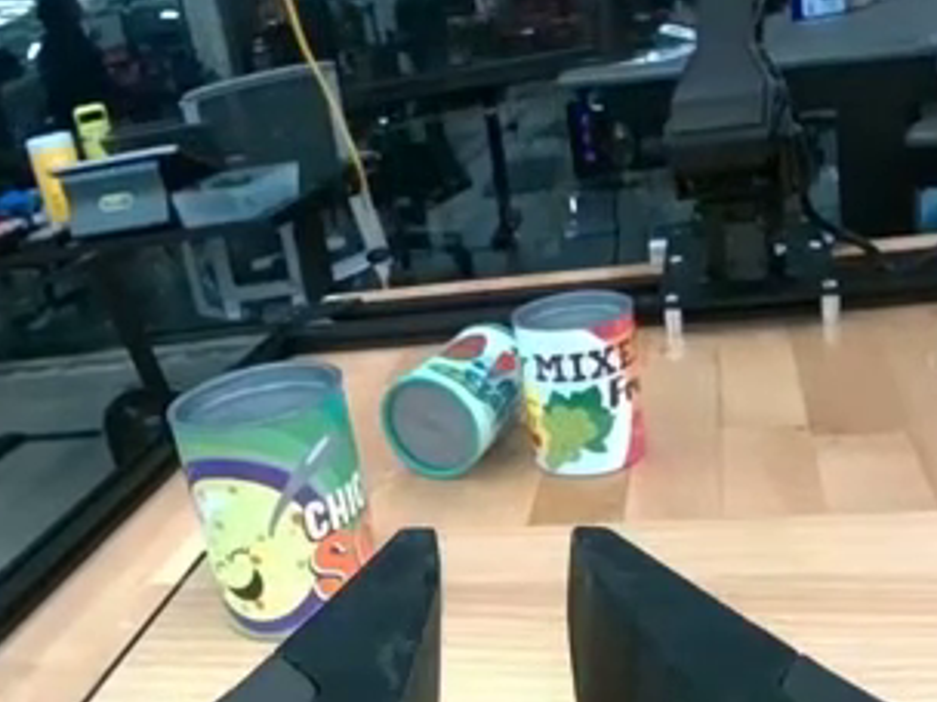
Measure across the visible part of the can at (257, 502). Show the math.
Actual size: about 5.9 cm
Endpoints: (199, 519), (363, 474)
Size in pixels = sqrt((363 - 199)^2 + (519 - 474)^2) = 170 px
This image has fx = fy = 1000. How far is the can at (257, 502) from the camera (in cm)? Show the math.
Depth = focal length * actual size / size in pixels = 1000 * 5.9 / 170 = 34.7 cm
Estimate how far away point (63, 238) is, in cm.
222.9
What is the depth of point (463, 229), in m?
3.541
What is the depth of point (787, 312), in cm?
72.1
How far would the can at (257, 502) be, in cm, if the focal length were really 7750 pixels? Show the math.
Depth = focal length * actual size / size in pixels = 7750 * 5.9 / 170 = 269.0 cm
